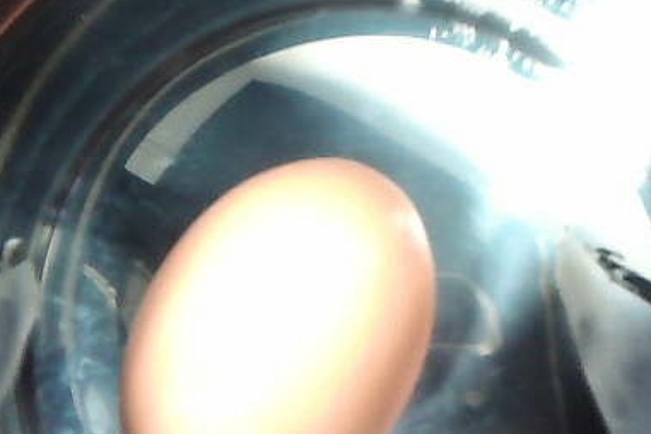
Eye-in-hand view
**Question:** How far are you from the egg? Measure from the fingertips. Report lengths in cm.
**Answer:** 3.9

